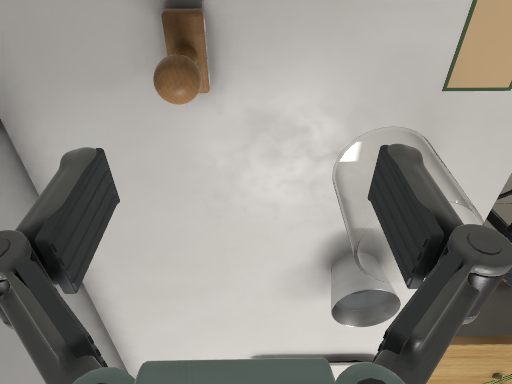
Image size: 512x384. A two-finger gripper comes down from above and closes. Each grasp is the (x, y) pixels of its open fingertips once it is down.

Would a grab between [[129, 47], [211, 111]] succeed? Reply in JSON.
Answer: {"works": true}

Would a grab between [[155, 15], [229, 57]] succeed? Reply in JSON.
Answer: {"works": false, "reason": "slips"}

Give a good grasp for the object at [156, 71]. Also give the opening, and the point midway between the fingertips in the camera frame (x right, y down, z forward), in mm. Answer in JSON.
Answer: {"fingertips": [[144, 53], [217, 86]], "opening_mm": 53, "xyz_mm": [-52, -85, 255]}

